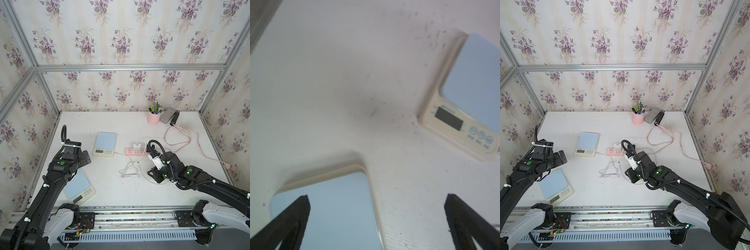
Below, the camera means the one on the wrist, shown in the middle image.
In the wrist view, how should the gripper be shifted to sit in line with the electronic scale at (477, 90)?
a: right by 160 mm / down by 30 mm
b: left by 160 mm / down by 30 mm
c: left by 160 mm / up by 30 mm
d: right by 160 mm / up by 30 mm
d
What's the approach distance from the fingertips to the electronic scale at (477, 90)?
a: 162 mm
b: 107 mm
a
